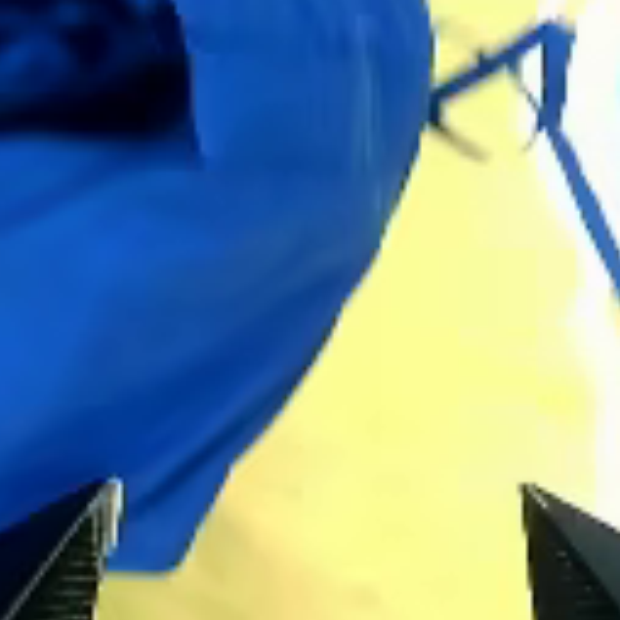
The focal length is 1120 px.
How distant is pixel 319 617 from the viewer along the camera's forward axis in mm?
351

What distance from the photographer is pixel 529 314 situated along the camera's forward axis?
0.331 m

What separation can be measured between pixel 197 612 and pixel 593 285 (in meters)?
0.166

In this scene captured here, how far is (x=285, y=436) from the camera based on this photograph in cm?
35.9

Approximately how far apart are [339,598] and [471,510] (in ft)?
0.170

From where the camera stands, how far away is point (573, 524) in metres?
0.136

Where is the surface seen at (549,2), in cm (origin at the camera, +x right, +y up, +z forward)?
(7.0, 9.0, 33.5)

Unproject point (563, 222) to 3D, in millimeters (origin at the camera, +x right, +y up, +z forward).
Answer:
(74, 26, 329)

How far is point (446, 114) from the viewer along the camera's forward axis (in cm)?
34.4

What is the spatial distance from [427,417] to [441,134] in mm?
86

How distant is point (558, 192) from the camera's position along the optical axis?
0.330 meters

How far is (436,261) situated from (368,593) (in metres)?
0.105

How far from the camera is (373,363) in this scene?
350 mm

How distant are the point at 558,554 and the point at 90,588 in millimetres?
60

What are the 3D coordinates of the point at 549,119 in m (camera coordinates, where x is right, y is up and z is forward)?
(0.070, 0.056, 0.333)

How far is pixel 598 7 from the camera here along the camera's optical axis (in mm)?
330

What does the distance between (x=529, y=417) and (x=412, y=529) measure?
0.050 m

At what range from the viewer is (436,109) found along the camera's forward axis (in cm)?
34.5
